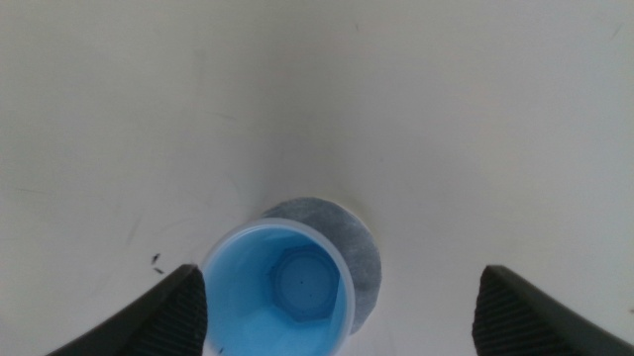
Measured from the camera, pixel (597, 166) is 25.0 centimetres away.
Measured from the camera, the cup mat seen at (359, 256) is 26.0 centimetres away.
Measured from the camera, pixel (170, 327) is 9.5 centimetres away.
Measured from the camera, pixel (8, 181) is 31.5 centimetres away.
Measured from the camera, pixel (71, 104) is 31.5 centimetres away.
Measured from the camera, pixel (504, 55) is 26.4 centimetres away.
